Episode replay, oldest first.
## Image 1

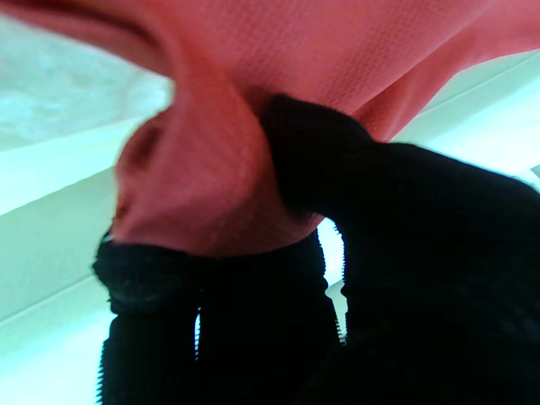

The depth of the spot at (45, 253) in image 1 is 19.4 cm.
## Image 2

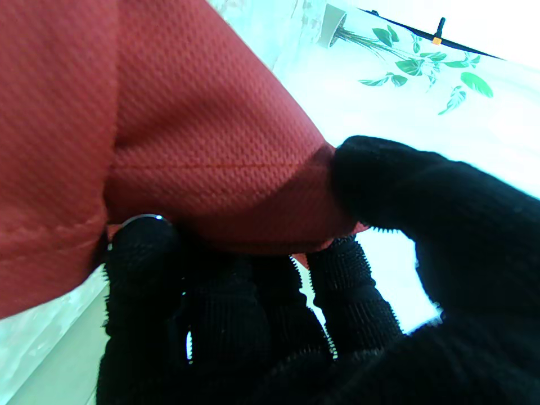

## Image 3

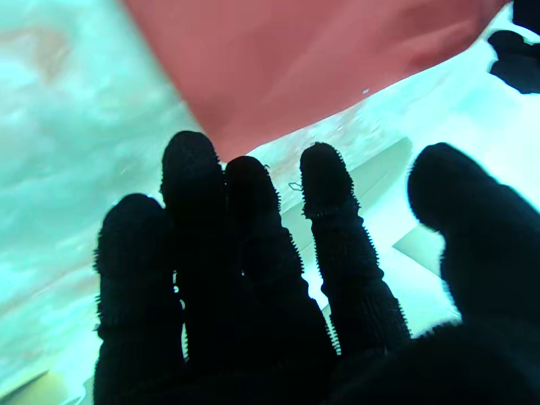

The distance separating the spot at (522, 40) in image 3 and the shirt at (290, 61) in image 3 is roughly 16.1 cm.
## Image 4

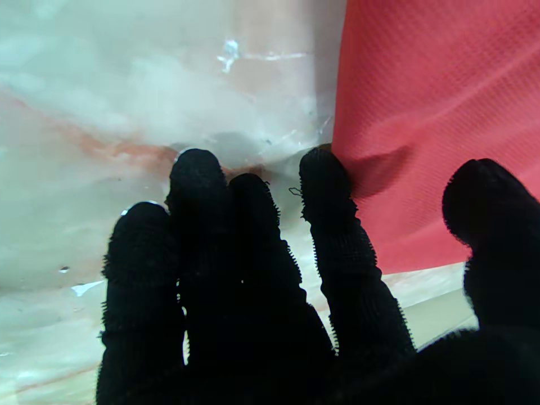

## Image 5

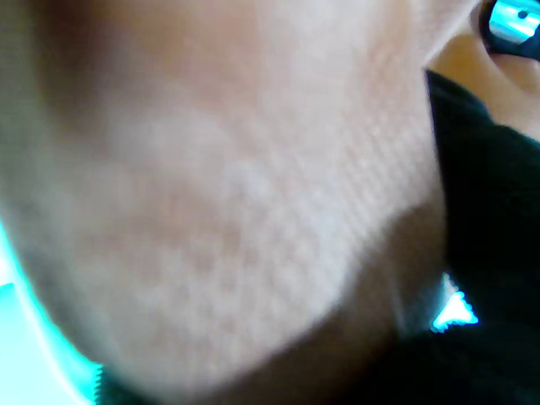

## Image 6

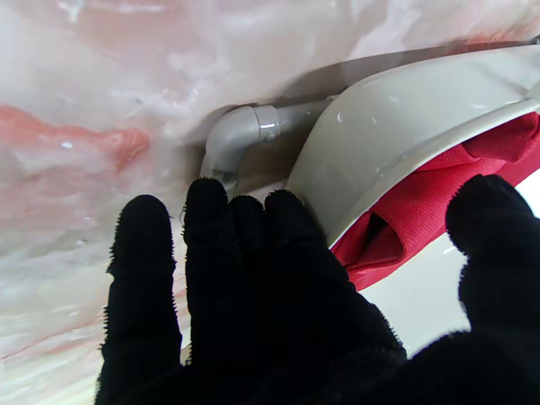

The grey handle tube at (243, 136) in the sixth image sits 13.3 cm from the camera.
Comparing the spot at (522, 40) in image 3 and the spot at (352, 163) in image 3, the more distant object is the spot at (352, 163) in image 3.
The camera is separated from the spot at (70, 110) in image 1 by 19.4 cm.
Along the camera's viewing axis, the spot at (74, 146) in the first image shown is 21.8 cm out.
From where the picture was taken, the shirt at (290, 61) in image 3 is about 19.6 cm away.
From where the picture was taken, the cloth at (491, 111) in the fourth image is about 11.8 cm away.
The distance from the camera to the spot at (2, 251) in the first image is 19.4 cm.
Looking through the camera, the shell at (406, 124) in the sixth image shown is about 10.8 cm away.
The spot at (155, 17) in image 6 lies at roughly 9.5 cm from the camera.
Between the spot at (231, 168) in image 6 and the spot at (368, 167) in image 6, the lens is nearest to the spot at (368, 167) in image 6.
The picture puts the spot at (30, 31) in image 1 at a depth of 13.9 cm.
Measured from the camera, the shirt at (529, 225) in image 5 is 5.2 cm away.
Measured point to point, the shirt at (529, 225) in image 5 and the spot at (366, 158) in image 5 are 3.1 cm apart.
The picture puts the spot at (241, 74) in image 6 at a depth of 12.6 cm.
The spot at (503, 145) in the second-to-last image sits 5.9 cm from the camera.
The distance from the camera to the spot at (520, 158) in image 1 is 25.2 cm.
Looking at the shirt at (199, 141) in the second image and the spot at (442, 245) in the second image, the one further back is the shirt at (199, 141) in the second image.
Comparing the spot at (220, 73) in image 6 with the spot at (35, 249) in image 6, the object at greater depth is the spot at (35, 249) in image 6.
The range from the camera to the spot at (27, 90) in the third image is 13.4 cm.
